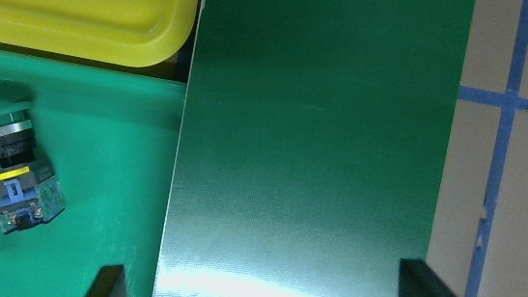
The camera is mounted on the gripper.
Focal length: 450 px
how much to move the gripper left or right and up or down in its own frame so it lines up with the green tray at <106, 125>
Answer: Left 9 cm, up 3 cm
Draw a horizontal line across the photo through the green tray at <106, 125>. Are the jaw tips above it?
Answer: No
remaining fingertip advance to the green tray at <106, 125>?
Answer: 15 cm
